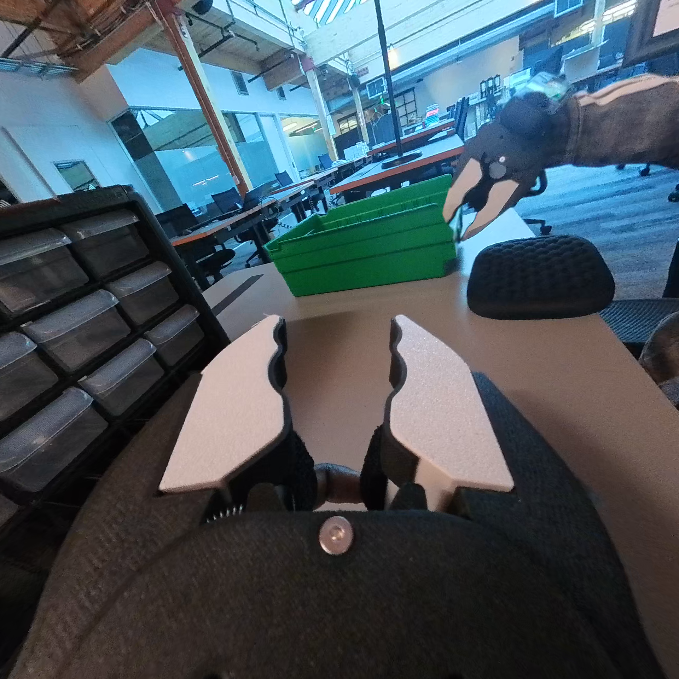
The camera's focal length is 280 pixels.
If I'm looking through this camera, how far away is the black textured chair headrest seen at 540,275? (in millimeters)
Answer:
About 293 millimeters.
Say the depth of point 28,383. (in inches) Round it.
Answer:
I'd estimate 7 inches.
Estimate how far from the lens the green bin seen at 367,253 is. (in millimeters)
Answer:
It's 417 millimeters away.
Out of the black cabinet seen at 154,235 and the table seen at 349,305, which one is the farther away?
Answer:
The table is the more distant one.
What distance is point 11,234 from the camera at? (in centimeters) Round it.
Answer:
It's about 17 centimeters away.
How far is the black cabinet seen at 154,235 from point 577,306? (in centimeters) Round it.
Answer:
I get 38 centimeters.
